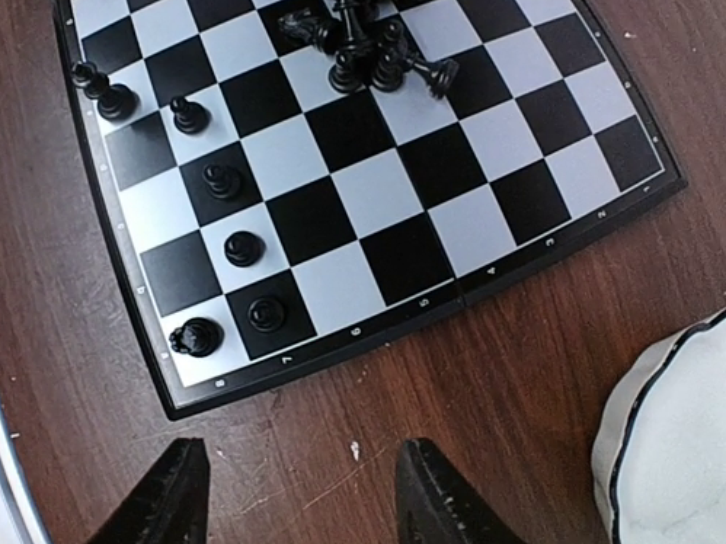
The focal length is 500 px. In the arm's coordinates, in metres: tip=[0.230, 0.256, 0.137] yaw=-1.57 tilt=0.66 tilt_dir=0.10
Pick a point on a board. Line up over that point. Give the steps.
Board: pixel (397, 205)
Where the gripper would land: (324, 386)
Gap right in the image ≈ 0.035 m
Gap up in the image ≈ 0.079 m
Image right, in the arm's axes = (cos(yaw), sin(yaw)) = (cos(-1.57), sin(-1.57)) = (0.001, -1.000)
Image up, in the arm's axes = (-sin(yaw), cos(yaw)) = (1.000, 0.001)
Move = gap right × image right + gap up × image up = 0.035 × (0.001, -1.000) + 0.079 × (1.000, 0.001) = (0.079, -0.035) m
Target = tip + move = (0.230, 0.256) + (0.079, -0.035) = (0.309, 0.221) m
Length of the move = √(0.079² + (-0.035)²) = 0.086 m
Lined up to begin with (within 0.02 m)? 0.086 ≥ 0.02, so no
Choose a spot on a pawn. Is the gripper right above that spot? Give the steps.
Pawn: pixel (342, 77)
Where the gripper would land: (324, 386)
Gap right in the image ≈ 0.014 m
Gap up in the image ≈ 0.137 m
Image right, in the arm's axes = (cos(yaw), sin(yaw)) = (cos(-1.57), sin(-1.57)) = (0.001, -1.000)
Image up, in the arm's axes = (-sin(yaw), cos(yaw)) = (1.000, 0.001)
Move = gap right × image right + gap up × image up = 0.014 × (0.001, -1.000) + 0.137 × (1.000, 0.001) = (0.137, -0.014) m
Target = tip + move = (0.230, 0.256) + (0.137, -0.014) = (0.367, 0.242) m
Length of the move = √(0.137² + (-0.014)²) = 0.138 m
Lined up (within 0.02 m)? 0.138 ≥ 0.02, so no
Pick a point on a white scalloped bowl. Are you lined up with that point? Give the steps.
White scalloped bowl: pixel (672, 445)
Where the gripper would land: (324, 386)
Gap right in the image ≈ 0.184 m
Gap up in the image ≈ -0.053 m
Image right, in the arm's axes = (cos(yaw), sin(yaw)) = (cos(-1.57), sin(-1.57)) = (0.001, -1.000)
Image up, in the arm's axes = (-sin(yaw), cos(yaw)) = (1.000, 0.001)
Move = gap right × image right + gap up × image up = 0.184 × (0.001, -1.000) + (-0.053) × (1.000, 0.001) = (-0.053, -0.184) m
Target = tip + move = (0.230, 0.256) + (-0.053, -0.184) = (0.177, 0.072) m
Length of the move = √((-0.053)² + (-0.184)²) = 0.191 m
Lined up (within 0.02 m)? 0.191 ≥ 0.02, so no
